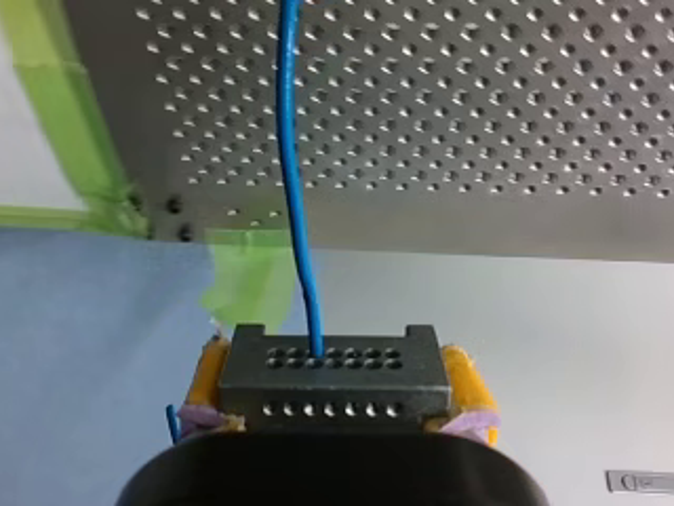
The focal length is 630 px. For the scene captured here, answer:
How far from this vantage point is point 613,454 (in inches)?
32.17

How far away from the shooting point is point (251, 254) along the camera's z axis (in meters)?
0.485

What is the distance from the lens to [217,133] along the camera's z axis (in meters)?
0.399

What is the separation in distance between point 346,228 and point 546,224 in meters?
0.136

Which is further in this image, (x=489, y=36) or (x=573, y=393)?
(x=573, y=393)

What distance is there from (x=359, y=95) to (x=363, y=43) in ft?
0.120

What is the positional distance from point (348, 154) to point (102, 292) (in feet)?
1.130

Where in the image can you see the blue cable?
[298,190]

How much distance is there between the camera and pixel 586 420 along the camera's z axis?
84.5 centimetres

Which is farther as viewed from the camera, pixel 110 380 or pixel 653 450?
pixel 653 450

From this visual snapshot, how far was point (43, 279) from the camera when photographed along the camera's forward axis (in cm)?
61.2

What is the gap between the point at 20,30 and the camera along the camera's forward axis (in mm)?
356

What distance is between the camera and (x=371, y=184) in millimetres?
423

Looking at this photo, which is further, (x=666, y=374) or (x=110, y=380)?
(x=666, y=374)

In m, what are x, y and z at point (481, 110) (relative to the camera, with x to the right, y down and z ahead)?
(0.083, -0.082, 0.369)

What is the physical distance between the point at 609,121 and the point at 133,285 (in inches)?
17.86

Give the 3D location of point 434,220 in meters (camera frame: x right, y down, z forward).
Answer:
(0.067, -0.022, 0.439)

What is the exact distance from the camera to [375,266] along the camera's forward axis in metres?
0.706

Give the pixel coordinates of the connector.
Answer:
(331, 357)
